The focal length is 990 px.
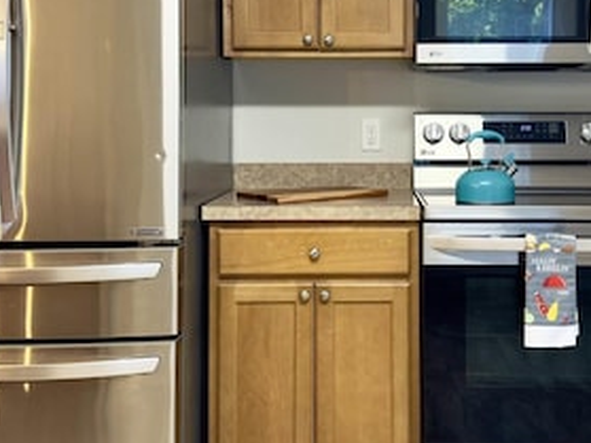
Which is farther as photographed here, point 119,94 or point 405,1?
point 405,1

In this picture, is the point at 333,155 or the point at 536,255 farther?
the point at 333,155

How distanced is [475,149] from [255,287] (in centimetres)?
94

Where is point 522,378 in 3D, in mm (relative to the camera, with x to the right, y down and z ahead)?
(628, 432, 2741)

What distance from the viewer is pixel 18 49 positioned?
2446 millimetres

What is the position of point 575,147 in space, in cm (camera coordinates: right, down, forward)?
(94, -25, 325)

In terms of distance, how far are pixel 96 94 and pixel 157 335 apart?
63cm

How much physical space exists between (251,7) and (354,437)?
1.32 meters

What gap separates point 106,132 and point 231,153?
0.97 metres

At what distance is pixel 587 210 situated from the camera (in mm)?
2669

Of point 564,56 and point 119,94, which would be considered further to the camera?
point 564,56

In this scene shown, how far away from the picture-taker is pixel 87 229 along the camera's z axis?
8.30ft

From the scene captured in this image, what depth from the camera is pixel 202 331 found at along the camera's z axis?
9.51 feet

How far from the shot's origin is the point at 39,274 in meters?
2.51

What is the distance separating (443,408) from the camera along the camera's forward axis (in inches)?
110

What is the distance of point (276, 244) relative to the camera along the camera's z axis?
2825mm

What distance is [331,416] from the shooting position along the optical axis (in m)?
2.86

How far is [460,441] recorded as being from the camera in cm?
279

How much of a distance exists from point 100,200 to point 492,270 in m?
1.06

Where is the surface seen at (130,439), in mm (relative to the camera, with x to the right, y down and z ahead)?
(-410, 542, 2591)

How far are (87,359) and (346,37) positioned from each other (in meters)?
1.23
